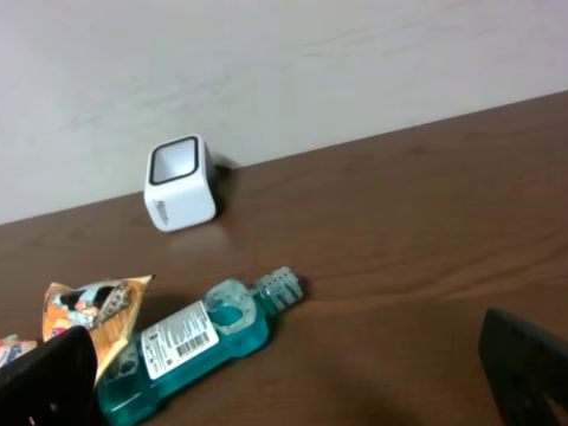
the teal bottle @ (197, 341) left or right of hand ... left
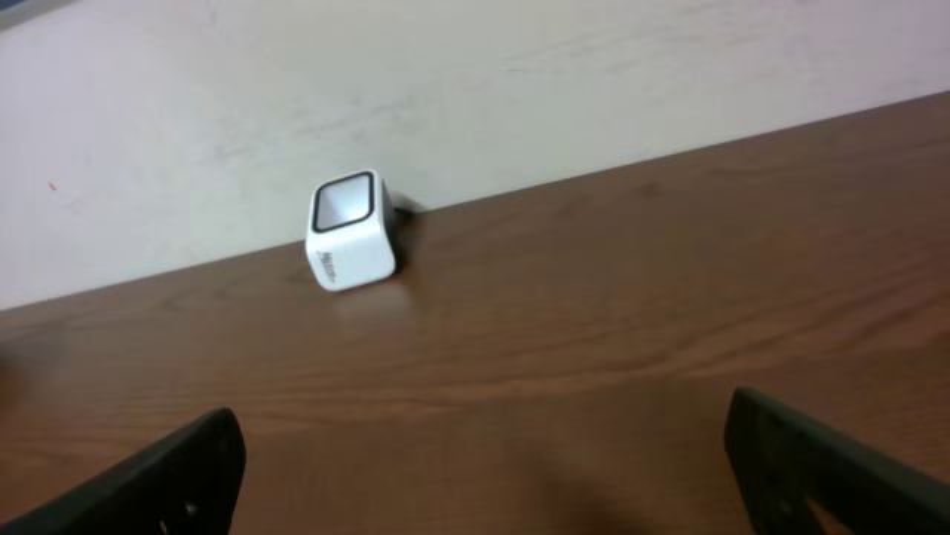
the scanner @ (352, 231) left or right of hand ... left
